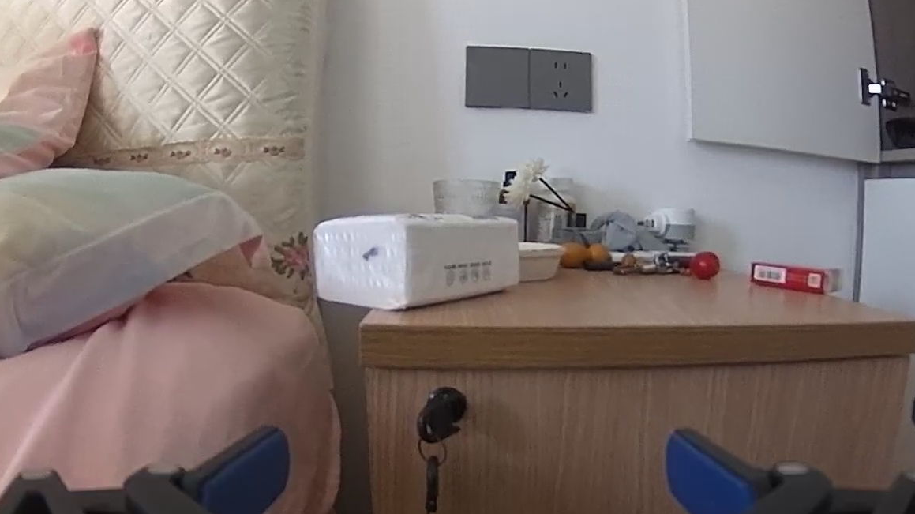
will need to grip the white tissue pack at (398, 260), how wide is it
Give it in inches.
Approximately 2.2 inches.

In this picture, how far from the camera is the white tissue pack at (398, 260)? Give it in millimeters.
Roughly 355 millimeters.

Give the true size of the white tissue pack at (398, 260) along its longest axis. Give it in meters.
I'd put the white tissue pack at (398, 260) at 0.155 meters.

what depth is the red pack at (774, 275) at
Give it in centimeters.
Somewhere near 51.4 centimeters.

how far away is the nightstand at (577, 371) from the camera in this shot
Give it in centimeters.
It's 33.8 centimeters away.

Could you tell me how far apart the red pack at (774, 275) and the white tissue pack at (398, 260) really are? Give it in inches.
It comes to 14.5 inches.

